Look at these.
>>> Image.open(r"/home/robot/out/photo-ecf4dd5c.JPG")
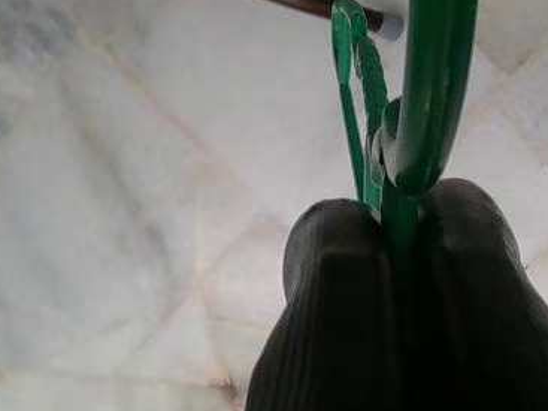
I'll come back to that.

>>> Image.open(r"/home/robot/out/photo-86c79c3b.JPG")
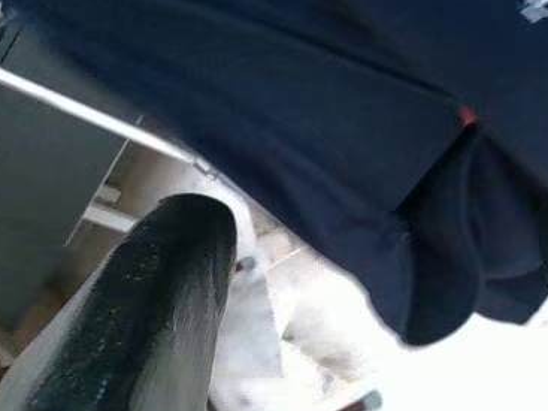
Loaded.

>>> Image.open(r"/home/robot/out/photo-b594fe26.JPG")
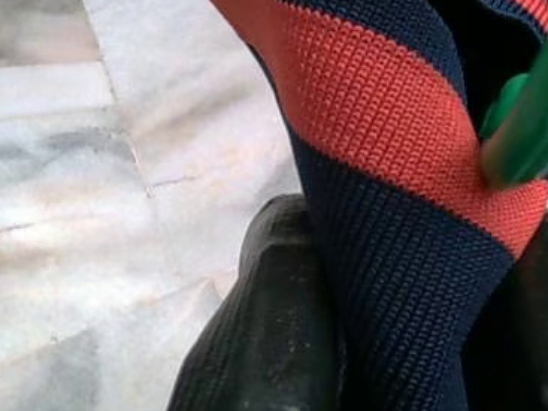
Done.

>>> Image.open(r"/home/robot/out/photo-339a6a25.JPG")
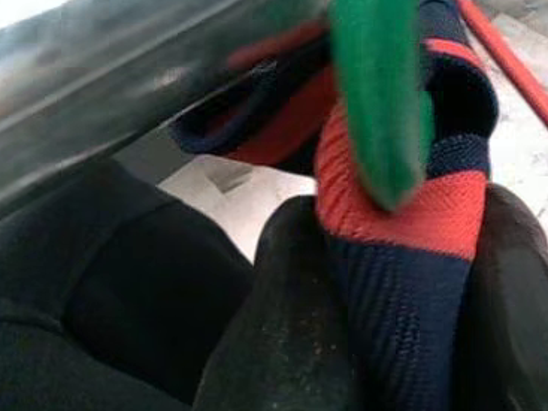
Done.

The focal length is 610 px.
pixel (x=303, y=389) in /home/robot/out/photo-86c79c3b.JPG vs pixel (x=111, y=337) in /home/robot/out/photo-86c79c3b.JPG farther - pixel (x=303, y=389) in /home/robot/out/photo-86c79c3b.JPG
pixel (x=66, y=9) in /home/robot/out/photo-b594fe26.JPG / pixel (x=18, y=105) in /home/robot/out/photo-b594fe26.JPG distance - 0.25m
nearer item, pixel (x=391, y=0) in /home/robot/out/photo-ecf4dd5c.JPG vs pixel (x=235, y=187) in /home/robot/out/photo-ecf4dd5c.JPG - pixel (x=391, y=0) in /home/robot/out/photo-ecf4dd5c.JPG
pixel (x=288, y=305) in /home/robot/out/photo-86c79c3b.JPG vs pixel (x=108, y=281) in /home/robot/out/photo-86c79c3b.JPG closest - pixel (x=108, y=281) in /home/robot/out/photo-86c79c3b.JPG
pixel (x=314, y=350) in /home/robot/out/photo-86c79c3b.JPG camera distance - 1.09m
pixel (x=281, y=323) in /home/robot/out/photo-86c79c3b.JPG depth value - 1.17m
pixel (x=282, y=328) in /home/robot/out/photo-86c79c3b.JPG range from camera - 1.17m
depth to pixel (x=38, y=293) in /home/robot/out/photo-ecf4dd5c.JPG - 0.89m
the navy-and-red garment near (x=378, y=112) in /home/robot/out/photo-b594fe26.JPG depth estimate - 0.06m
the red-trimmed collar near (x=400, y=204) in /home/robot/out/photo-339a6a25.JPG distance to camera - 0.06m
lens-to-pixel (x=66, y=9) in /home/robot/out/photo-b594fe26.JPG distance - 1.24m
